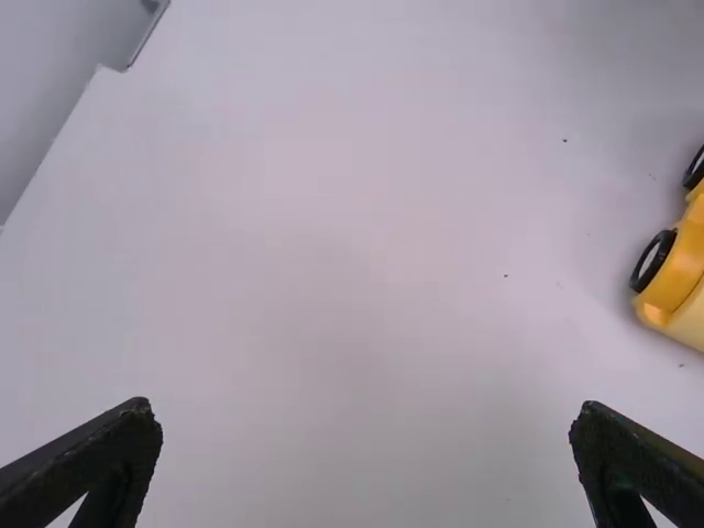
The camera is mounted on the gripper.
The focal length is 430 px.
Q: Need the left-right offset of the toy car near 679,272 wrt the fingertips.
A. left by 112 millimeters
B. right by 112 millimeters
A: B
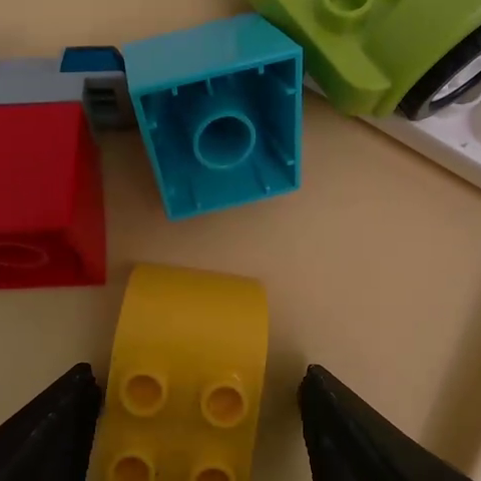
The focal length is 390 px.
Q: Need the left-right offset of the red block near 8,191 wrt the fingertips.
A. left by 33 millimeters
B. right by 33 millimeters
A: A
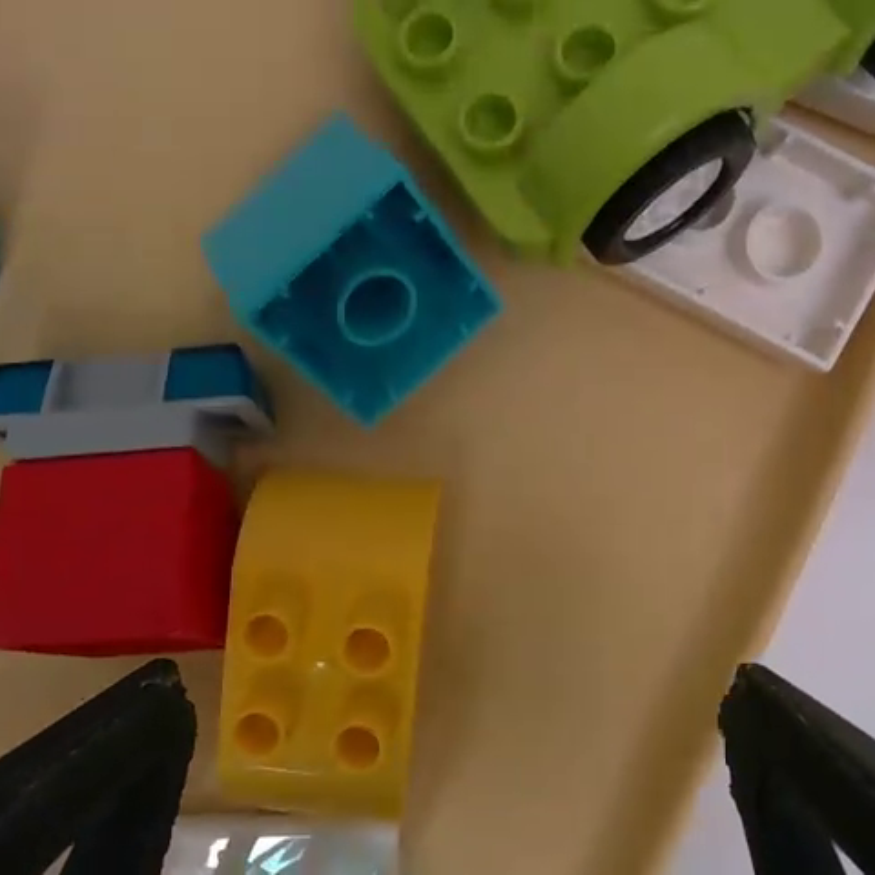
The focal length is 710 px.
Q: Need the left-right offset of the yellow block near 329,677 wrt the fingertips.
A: left by 20 millimeters
